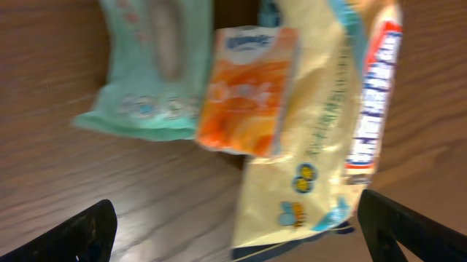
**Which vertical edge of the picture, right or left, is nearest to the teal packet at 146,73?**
Left

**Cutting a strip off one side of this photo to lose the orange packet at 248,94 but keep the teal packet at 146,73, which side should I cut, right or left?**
Right

